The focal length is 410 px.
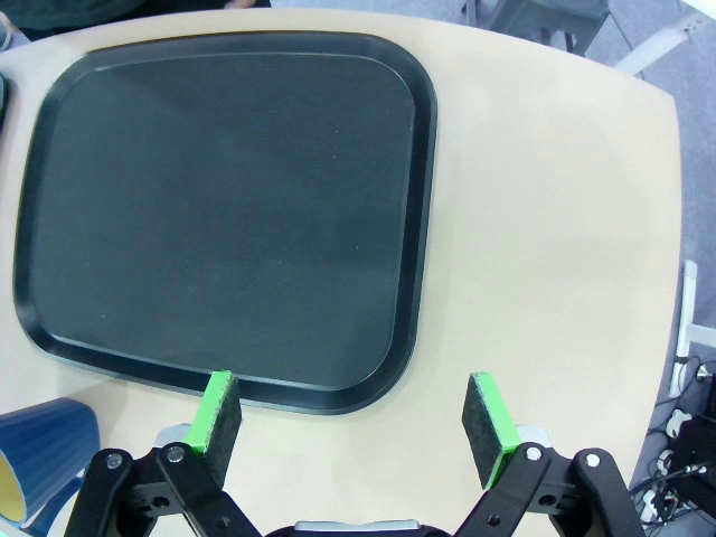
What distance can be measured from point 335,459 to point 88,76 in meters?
0.389

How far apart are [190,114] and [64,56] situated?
18.7 cm

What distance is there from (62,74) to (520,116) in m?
0.398

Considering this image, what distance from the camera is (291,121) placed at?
0.273 meters

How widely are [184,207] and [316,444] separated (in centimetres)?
20.1

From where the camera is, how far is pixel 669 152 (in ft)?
0.889

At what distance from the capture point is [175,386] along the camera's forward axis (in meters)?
0.269

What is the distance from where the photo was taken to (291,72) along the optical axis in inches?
10.71

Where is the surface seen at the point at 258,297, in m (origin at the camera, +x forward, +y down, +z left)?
(0.277, 0.014, 0.070)

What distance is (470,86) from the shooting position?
0.274 meters

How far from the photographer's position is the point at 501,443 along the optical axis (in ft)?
0.368

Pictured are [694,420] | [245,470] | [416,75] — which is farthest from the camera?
[694,420]

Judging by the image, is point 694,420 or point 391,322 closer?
point 391,322

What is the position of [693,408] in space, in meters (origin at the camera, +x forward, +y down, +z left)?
(1.086, 0.498, -1.258)

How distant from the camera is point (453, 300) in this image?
0.280m

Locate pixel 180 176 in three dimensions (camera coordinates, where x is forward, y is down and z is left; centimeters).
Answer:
(27.6, -7.5, 13.3)

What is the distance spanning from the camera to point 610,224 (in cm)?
27.5

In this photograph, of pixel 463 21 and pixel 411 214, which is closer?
pixel 411 214

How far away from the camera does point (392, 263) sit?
274 mm

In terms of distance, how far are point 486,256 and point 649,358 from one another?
0.179 metres

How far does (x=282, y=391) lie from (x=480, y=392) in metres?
0.178

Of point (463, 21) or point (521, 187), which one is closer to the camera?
point (521, 187)

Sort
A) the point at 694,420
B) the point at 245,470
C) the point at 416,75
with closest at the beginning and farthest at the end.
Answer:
the point at 416,75, the point at 245,470, the point at 694,420
